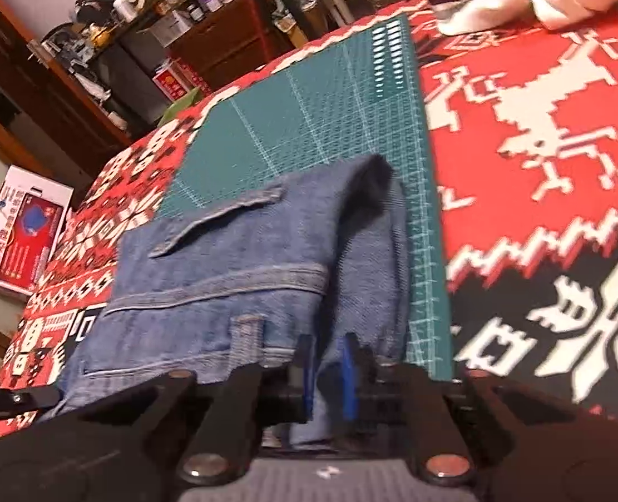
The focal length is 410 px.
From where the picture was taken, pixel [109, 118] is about 194.8 cm away.
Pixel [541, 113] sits 21.3 cm from the camera.
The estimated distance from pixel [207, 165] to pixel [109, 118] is 189.8 cm.
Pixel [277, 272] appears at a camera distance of 20.2 cm.
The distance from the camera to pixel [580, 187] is 17.1 cm.
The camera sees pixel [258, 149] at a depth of 38.5 cm.
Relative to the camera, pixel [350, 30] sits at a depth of 47.0 cm.
